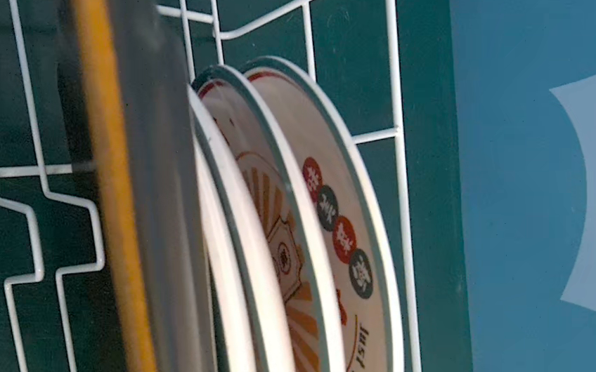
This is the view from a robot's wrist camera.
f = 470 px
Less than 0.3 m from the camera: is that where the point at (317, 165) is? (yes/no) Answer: Yes
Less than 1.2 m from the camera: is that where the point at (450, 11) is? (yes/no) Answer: Yes
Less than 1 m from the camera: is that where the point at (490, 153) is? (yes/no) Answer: Yes
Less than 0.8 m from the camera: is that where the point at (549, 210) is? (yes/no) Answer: Yes
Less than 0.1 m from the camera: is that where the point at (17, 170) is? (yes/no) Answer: No
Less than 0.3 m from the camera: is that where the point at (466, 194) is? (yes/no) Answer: No
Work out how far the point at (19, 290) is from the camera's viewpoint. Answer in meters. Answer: 0.218 m
